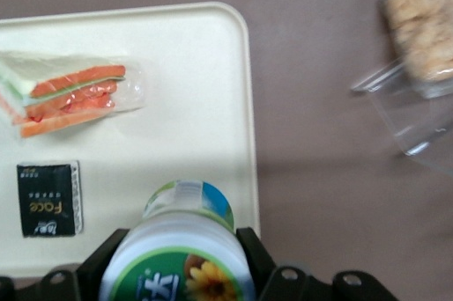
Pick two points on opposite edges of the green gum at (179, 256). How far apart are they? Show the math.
Physical span ~ 4.5 cm
Edges: (113, 256), (246, 256)
Apparent span = 246 - 113 = 133 px
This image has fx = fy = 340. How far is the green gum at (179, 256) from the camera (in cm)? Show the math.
Distance = focal length * physical span / apparent span = 340 * 4.5 / 133 = 11.5 cm
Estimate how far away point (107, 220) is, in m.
0.358
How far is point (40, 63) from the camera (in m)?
0.286
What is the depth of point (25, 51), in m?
0.349
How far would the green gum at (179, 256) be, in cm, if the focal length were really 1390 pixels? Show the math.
Distance = focal length * physical span / apparent span = 1390 * 4.5 / 133 = 47.0 cm
